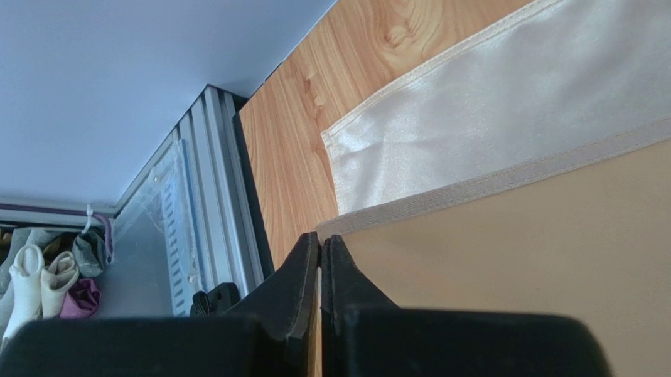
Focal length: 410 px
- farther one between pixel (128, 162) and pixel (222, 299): Pixel (128, 162)
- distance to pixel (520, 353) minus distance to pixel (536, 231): -0.155 metres
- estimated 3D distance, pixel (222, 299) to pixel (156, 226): 0.177 metres
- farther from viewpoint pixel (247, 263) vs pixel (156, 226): Pixel (156, 226)
